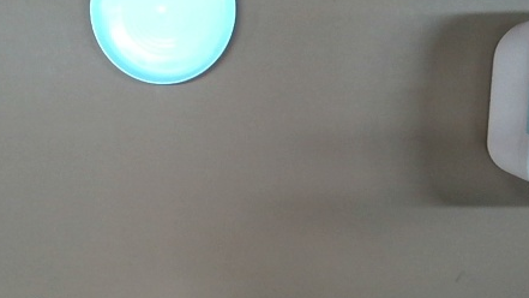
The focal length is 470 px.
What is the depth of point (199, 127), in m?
0.630
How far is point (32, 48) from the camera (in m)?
0.619
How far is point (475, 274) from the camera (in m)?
0.654
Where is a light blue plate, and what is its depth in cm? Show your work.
Pixel: (162, 3)
Endpoints: (90, 8), (235, 8)
Apparent size = 235 − 90 = 145 px
Physical size ≈ 18.5 cm
Depth = focal length × physical size ÷ apparent size = 470 × 18.5 ÷ 145 = 60.0 cm
